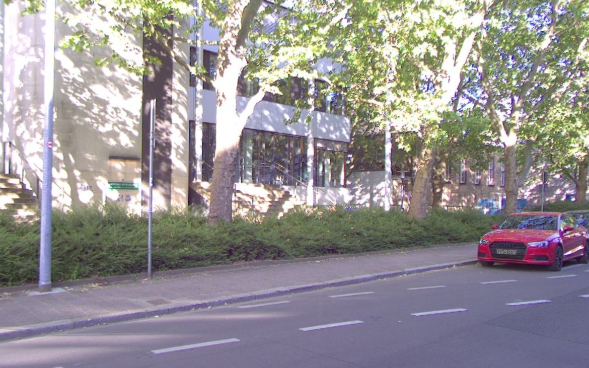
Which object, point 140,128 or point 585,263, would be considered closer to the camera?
point 585,263

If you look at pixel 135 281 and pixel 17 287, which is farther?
pixel 135 281

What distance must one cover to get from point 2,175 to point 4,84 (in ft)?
11.5

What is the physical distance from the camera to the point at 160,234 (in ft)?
32.9

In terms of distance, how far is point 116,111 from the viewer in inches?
677

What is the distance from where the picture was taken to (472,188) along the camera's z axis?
185 feet

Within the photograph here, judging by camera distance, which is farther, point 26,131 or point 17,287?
point 26,131

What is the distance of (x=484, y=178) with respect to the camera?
58.6m

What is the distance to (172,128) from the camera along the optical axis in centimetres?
1904

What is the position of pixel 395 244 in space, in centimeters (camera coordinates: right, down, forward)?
(295, 176, 1557)

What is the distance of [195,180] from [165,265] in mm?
11530

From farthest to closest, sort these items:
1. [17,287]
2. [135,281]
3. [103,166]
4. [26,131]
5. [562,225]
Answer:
[103,166]
[26,131]
[562,225]
[135,281]
[17,287]

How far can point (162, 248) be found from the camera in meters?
9.54

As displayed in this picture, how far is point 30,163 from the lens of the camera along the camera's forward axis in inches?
607

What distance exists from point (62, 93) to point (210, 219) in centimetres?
812

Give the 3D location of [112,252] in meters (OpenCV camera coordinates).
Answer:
(-3.34, 1.21, 8.75)

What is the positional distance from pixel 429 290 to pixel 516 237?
16.2ft

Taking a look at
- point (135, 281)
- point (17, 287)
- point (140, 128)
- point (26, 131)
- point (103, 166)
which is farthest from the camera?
point (140, 128)

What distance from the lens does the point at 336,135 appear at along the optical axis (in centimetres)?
3461

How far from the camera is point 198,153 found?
69.4ft

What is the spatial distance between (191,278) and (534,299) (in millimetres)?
5752

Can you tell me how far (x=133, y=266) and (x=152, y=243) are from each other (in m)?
0.82

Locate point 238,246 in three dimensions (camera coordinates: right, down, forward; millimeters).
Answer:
(-1244, 1332, 10920)
